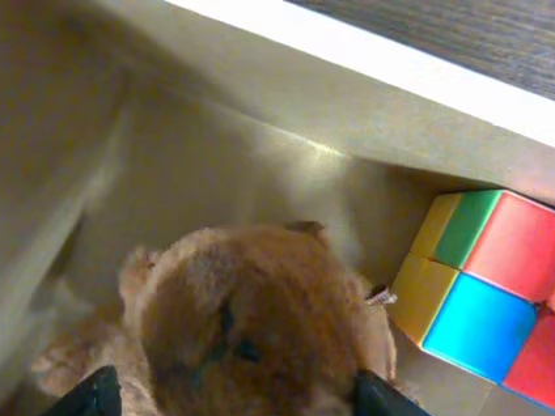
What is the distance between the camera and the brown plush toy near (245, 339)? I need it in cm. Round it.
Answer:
9 cm or so.
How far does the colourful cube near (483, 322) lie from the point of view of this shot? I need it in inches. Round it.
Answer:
5 in.
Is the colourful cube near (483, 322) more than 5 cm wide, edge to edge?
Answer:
No
